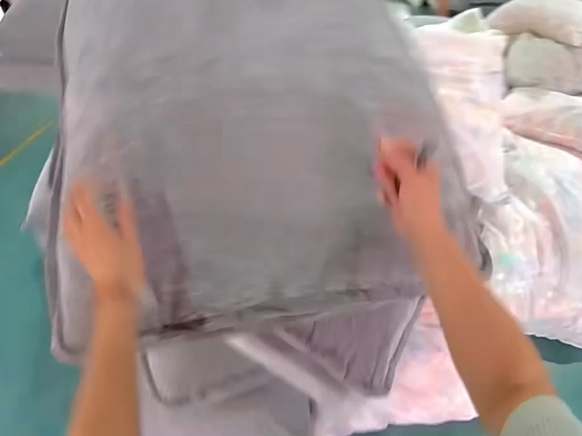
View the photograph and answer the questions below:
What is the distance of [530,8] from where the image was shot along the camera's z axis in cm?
178.3

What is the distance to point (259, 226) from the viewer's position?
1.681 feet

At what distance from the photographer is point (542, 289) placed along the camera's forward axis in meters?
1.300

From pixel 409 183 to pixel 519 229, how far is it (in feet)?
3.833

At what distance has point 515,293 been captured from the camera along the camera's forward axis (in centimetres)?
131.1

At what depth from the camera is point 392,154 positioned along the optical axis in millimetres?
420

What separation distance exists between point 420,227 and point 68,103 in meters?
0.562

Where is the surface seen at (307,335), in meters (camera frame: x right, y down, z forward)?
(0.035, 0.257, 0.834)

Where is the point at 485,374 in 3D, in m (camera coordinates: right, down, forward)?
(0.192, 0.151, 0.332)

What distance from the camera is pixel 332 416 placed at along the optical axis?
4.353 feet

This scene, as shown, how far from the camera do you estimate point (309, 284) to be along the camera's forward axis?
572mm

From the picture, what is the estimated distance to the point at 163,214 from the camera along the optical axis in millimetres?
490

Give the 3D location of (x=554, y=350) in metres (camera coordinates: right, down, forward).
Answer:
(1.210, 0.575, 1.441)

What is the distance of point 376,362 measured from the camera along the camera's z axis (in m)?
0.847

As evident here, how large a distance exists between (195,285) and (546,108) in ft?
6.102
